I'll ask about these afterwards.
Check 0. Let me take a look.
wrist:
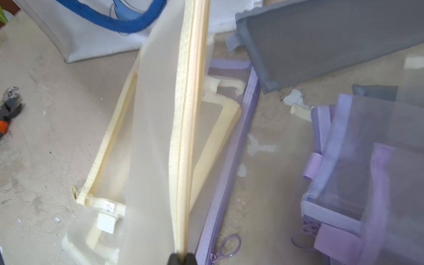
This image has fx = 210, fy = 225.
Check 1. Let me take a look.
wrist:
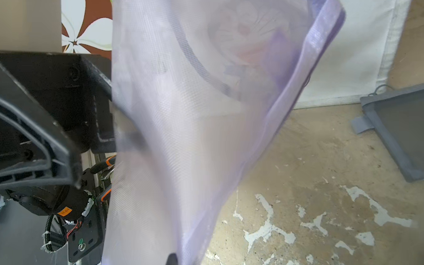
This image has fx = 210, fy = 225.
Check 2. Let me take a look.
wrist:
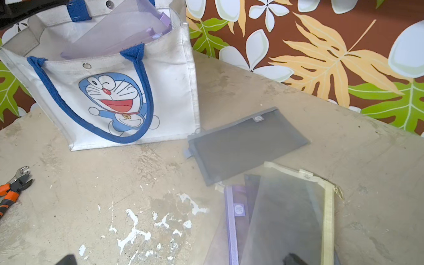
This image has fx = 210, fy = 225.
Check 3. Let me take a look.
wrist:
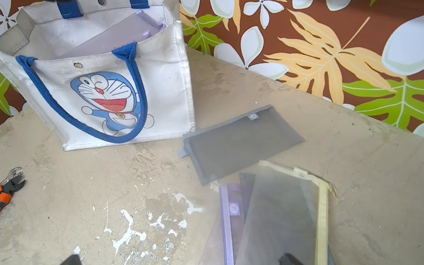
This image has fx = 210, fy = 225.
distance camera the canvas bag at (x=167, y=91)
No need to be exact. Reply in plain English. The canvas bag at (x=167, y=91) sits about 39cm away.
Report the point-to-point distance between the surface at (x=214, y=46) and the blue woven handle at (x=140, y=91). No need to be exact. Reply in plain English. I get 40cm.
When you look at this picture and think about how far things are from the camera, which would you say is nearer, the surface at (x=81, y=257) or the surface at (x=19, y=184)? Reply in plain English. Closer: the surface at (x=81, y=257)
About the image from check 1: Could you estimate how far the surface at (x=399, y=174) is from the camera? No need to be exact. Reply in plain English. It's about 28cm away.
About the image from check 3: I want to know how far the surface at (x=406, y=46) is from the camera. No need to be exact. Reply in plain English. Maybe 43cm.
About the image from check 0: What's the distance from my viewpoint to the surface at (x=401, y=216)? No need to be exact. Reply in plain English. Approximately 16cm.
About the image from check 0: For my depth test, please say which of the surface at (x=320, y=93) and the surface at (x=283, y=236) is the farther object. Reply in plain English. The surface at (x=320, y=93) is further away.
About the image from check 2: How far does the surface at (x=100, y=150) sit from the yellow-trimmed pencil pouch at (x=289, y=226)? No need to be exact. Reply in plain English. Roughly 41cm.
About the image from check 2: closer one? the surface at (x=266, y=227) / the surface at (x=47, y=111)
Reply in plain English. It's the surface at (x=266, y=227).
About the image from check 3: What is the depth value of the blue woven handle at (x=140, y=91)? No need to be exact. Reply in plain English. 33cm from the camera.
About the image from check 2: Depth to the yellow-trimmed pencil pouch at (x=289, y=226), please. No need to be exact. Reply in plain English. It's 33cm away.
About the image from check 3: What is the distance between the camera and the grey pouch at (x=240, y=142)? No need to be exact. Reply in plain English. Maybe 46cm.
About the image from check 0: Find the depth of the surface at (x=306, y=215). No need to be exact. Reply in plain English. About 17cm.
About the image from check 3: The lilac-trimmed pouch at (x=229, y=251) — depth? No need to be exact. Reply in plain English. Its depth is about 31cm.
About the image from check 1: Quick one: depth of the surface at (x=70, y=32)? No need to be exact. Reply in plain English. Its depth is about 49cm.
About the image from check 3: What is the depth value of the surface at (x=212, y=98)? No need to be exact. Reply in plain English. About 55cm.
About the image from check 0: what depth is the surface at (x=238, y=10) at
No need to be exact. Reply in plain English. That's 29cm.
